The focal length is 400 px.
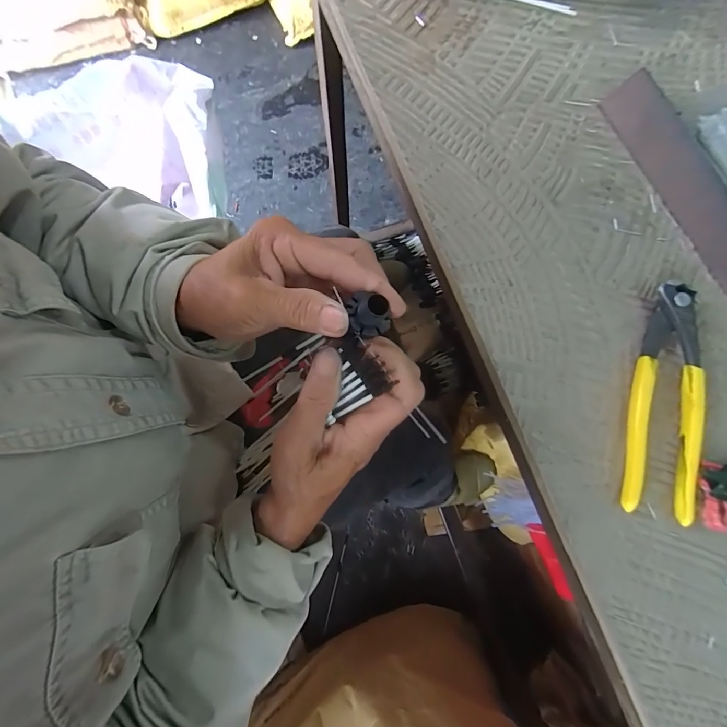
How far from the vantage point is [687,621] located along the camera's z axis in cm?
25.5

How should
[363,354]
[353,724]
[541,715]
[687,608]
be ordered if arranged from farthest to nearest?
[541,715] → [353,724] → [687,608] → [363,354]

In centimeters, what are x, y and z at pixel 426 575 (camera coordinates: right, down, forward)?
(15.9, 53.4, 100.1)

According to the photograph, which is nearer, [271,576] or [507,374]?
[271,576]

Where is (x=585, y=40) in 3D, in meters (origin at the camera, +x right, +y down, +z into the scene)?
(0.195, -0.282, 0.348)

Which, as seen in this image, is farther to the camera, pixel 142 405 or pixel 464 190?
pixel 464 190

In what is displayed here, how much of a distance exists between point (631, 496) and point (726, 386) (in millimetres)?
115

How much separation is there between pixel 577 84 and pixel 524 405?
0.284m

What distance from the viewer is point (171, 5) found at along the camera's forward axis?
4.083ft

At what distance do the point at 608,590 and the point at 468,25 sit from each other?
0.453 metres

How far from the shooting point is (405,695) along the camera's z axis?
1.987ft

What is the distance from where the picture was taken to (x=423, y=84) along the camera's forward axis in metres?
0.330

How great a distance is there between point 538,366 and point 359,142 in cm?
125.2

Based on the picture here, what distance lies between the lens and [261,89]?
131.8cm

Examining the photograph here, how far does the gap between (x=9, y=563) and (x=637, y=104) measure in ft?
1.557

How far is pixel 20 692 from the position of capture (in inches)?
5.57

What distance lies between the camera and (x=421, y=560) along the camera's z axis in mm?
1010

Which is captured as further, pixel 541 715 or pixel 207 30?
pixel 207 30

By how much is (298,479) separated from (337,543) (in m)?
0.876

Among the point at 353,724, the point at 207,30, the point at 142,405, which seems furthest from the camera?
the point at 207,30

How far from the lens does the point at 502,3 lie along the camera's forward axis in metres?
0.348

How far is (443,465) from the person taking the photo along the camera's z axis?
0.525 metres

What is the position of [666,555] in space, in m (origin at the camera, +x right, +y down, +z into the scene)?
(0.200, 0.127, 0.262)
